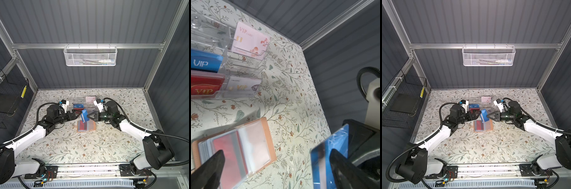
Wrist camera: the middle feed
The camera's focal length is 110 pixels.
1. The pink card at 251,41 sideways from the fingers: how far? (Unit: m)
left by 0.054 m
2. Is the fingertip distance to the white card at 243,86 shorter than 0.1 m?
no
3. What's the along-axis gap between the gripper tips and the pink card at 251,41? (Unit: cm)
20.8 cm
